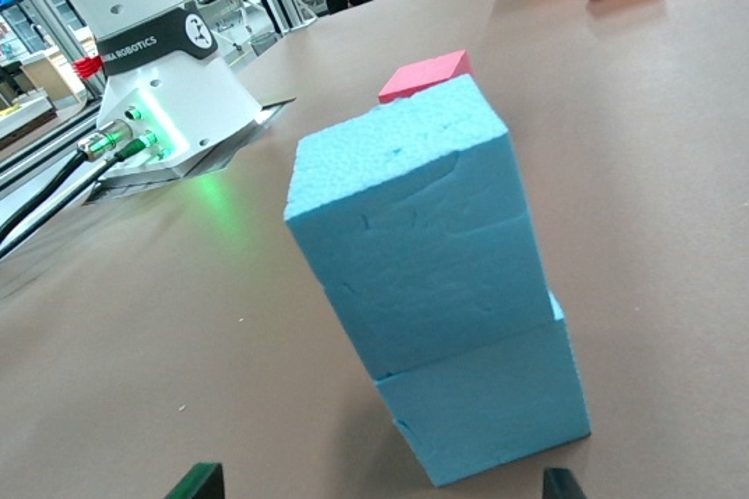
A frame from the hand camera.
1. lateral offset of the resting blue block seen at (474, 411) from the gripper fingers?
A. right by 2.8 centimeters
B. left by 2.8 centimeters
A.
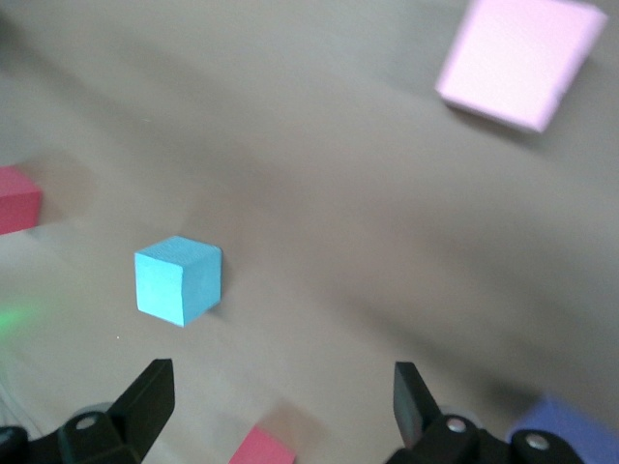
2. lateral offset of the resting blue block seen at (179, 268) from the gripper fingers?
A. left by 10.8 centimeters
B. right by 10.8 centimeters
A.
